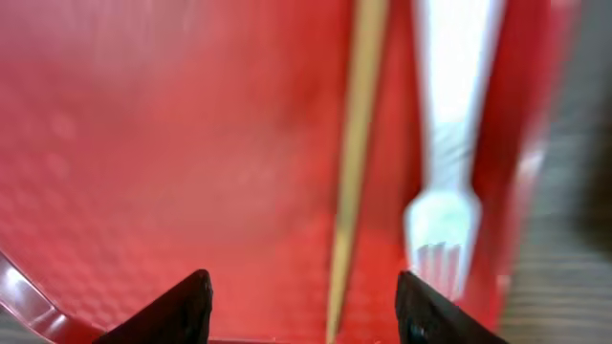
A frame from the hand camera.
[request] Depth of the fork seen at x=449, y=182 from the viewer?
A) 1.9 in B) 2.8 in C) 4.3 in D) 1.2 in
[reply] C
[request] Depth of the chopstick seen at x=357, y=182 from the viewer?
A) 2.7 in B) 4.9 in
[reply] B
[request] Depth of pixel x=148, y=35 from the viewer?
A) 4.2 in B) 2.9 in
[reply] A
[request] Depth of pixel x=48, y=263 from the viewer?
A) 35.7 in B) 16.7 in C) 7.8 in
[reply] C
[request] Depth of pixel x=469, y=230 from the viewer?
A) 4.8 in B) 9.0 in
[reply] A
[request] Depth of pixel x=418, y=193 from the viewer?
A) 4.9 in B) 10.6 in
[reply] A
